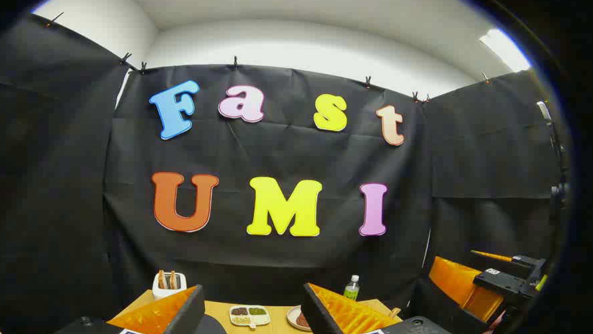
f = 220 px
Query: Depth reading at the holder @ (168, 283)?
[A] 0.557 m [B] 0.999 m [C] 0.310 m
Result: A
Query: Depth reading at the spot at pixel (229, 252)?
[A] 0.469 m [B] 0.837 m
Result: B
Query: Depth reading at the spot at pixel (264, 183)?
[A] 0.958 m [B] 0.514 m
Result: A
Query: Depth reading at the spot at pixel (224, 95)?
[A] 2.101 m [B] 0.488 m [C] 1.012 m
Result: C
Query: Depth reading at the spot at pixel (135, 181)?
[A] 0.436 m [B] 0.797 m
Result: B
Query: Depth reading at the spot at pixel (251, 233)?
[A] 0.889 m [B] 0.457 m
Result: A
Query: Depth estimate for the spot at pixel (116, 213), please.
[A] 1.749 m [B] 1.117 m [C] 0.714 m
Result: C
